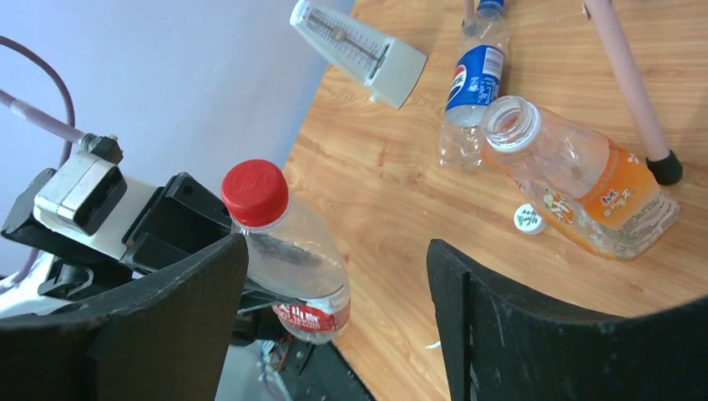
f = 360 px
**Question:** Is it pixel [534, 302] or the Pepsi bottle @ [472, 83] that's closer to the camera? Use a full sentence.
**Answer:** Between pixel [534, 302] and the Pepsi bottle @ [472, 83], the lens is nearest to pixel [534, 302].

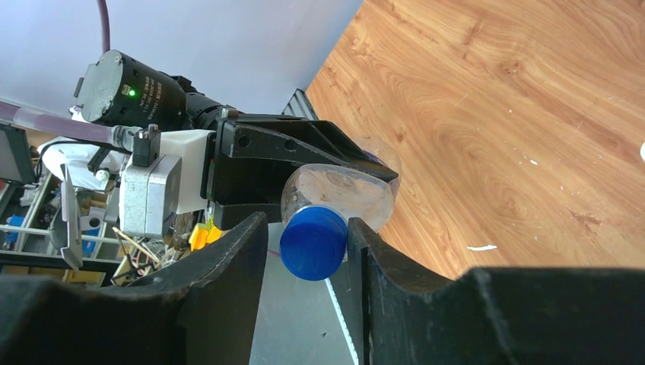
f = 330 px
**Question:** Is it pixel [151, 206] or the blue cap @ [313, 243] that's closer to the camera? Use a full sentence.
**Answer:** Between pixel [151, 206] and the blue cap @ [313, 243], the lens is nearest to the blue cap @ [313, 243].

